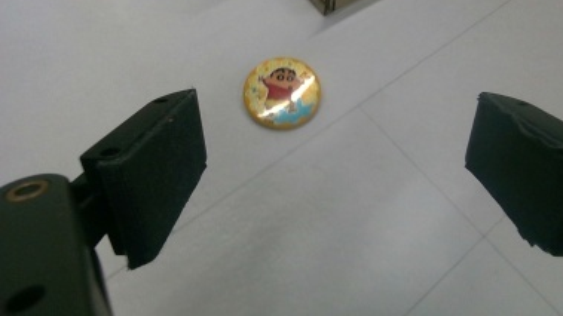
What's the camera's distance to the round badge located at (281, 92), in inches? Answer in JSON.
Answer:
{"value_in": 7.0}
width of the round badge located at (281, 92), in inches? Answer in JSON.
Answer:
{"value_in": 1.7}
